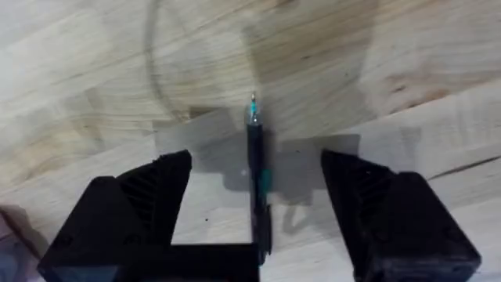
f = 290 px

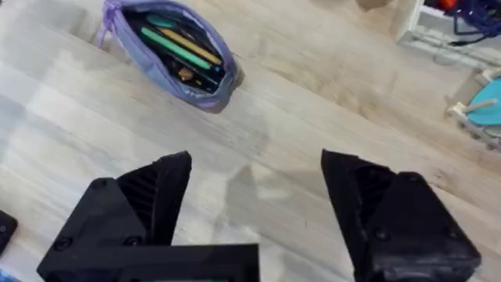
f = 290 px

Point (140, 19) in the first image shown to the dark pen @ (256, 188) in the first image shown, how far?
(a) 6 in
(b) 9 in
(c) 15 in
(a) 6 in
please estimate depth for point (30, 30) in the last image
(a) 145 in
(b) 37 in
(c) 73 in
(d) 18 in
(d) 18 in
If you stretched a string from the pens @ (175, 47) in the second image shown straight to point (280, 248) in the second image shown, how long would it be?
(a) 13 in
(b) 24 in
(a) 13 in
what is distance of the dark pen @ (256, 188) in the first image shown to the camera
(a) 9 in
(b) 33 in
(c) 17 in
(a) 9 in
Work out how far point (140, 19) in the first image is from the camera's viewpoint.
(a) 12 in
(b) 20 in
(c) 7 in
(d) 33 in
(c) 7 in
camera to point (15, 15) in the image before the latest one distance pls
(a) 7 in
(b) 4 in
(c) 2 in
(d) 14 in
(a) 7 in
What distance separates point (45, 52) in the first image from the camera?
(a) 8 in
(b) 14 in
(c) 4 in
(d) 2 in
(a) 8 in
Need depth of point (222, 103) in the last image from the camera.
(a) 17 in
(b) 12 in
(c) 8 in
(a) 17 in
